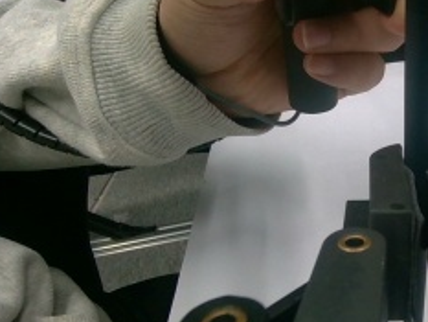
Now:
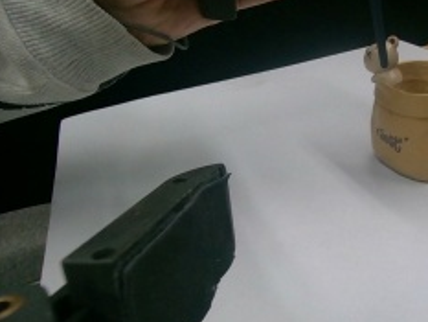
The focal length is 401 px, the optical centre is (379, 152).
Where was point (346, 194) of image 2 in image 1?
out of view
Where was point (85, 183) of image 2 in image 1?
[236, 163]
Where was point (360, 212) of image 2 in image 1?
out of view
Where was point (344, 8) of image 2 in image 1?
out of view
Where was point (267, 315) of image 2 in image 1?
out of view
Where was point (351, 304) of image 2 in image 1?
out of view
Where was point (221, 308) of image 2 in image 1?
out of view
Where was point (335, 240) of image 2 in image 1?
out of view
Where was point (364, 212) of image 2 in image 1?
out of view
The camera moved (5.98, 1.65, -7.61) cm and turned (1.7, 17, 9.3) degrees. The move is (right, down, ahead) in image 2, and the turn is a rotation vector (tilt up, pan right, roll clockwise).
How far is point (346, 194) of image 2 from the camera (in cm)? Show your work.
Match in image 1: out of view, so can't triangulate
Estimated depth ≈ 31.6 cm
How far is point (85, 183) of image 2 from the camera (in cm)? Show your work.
Match in image 1: (236, 163)
Lens distortion: small
Without the rotation = (236, 163) rotated by (-1.7, -17, -9.3) degrees = (87, 216)
Shift in y = 216 - 183 = 33 px
Pixels from centre = 216 - 152 = 64 px
Depth = (focal length * move down - pixels from centre * move ahead) / shift = (401 * 1.65 - 64 * (-7.61)) / 33 = (661.65 - (-487.04)) / 33 = 1148.69 / 33 = 34.8 cm
